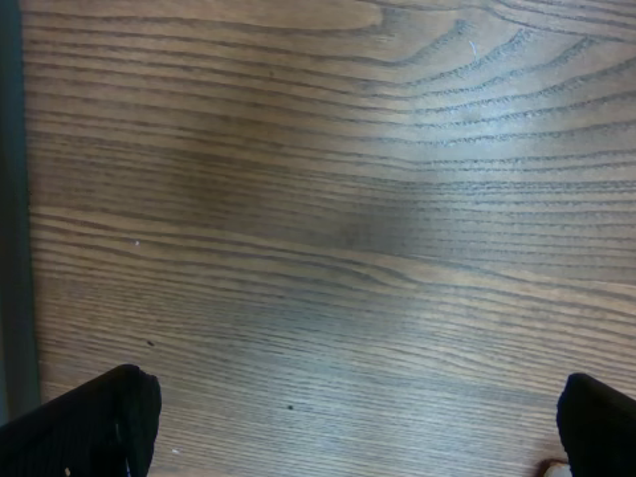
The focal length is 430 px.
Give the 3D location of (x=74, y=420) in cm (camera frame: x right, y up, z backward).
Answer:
(-4.0, -3.1, -7.5)

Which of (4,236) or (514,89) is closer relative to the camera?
(514,89)

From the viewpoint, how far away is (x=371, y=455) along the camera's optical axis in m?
0.265

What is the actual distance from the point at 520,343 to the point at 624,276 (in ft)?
0.219

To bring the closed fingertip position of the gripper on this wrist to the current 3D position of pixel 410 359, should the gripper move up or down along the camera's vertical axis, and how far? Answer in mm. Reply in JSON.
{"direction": "down", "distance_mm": 36}

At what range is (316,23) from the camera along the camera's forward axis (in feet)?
0.681

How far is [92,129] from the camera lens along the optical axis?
0.234 meters

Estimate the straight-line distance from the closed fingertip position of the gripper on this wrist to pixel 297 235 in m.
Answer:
0.146

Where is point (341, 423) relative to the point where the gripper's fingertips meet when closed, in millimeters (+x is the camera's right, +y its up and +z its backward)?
(7, -79, -166)

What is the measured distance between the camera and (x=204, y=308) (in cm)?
25.2

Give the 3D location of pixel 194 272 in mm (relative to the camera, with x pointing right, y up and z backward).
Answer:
(-69, -19, -247)

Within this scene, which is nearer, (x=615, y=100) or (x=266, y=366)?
(x=615, y=100)

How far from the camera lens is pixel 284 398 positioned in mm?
261

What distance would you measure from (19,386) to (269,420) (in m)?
0.140

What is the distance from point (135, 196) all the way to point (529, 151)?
20.8 cm

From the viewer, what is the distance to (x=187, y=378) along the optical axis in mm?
265

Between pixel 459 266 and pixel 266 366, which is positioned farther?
pixel 266 366

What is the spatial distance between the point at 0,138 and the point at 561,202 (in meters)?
0.278

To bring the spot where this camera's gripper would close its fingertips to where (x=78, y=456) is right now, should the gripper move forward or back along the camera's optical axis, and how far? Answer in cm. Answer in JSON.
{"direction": "back", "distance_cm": 1.8}

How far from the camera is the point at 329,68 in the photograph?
0.212 m

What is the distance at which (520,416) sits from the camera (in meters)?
0.246

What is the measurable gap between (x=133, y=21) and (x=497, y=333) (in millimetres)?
250

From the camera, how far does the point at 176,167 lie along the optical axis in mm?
233

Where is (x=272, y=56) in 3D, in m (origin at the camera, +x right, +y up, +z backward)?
(-0.022, 0.090, -0.214)

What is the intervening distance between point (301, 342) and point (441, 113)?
0.483ft
